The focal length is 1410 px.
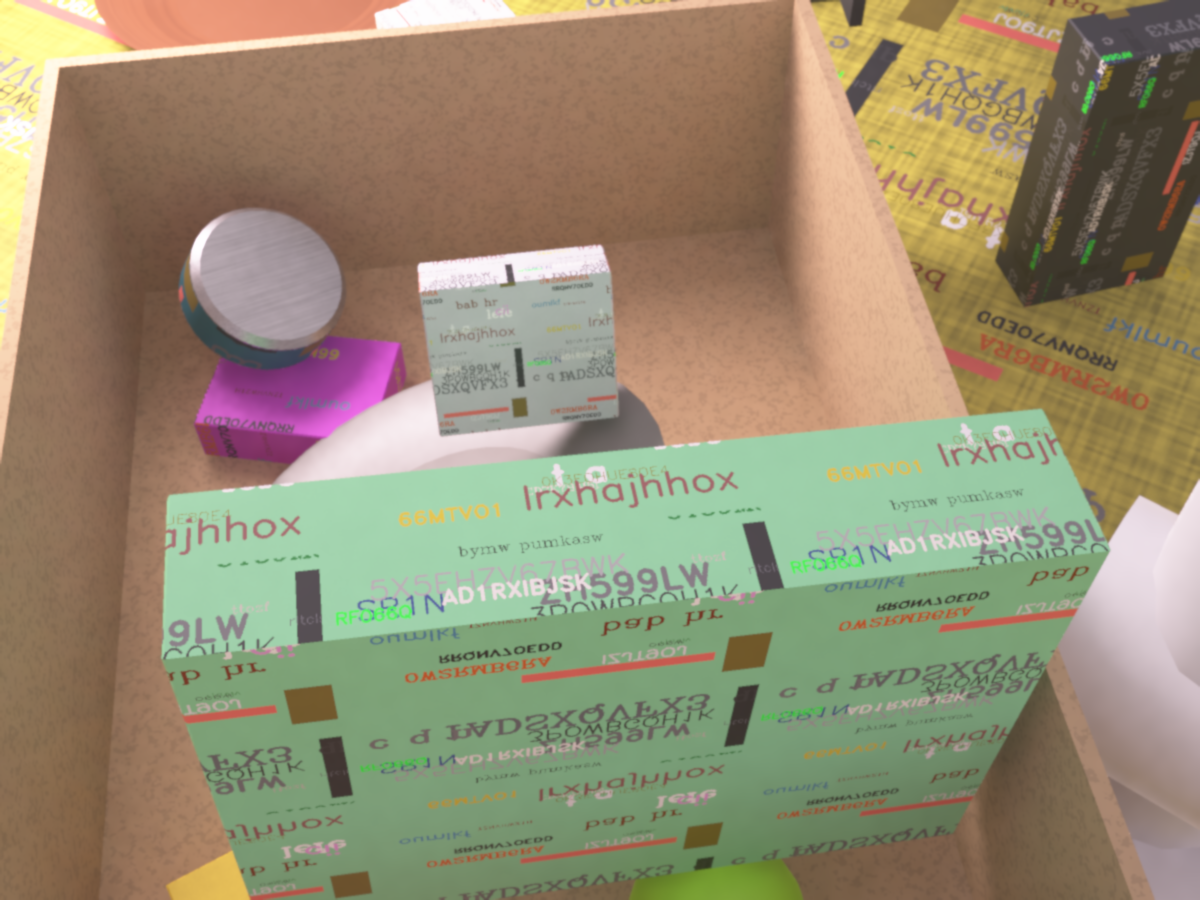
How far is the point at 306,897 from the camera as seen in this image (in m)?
0.513

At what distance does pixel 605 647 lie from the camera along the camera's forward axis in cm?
41.3

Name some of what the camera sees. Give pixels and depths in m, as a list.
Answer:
- can [262,289]: 0.747 m

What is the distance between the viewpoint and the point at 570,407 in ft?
2.188

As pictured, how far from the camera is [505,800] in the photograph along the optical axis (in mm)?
479

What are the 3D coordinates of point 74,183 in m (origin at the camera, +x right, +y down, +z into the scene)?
(-0.271, -0.137, 0.725)

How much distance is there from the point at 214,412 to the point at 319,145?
0.160 m

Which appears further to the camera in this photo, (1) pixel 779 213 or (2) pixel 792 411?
(1) pixel 779 213

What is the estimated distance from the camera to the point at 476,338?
2.105 ft

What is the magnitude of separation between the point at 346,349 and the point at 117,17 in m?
0.379

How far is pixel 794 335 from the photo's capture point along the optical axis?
82.9 centimetres

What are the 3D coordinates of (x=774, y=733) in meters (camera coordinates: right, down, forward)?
(0.059, 0.096, 0.474)

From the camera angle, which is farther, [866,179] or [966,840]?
[866,179]

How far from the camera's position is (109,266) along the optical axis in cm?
77.6

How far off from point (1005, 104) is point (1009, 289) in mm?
176

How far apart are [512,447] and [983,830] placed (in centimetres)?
28.7

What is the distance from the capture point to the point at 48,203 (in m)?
0.675

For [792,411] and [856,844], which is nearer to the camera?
[856,844]
